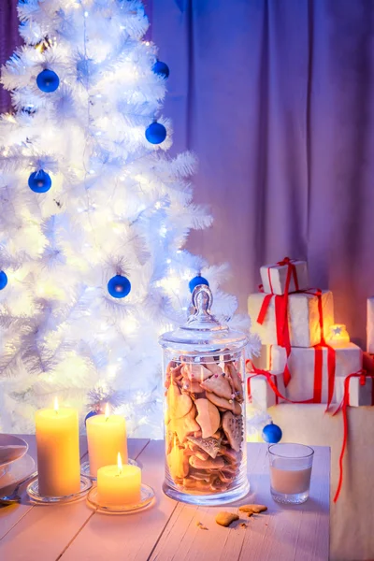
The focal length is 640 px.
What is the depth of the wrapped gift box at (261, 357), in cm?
241.6
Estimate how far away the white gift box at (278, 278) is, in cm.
212.1
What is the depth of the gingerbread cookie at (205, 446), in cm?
105.7
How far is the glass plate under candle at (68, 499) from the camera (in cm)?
111.3
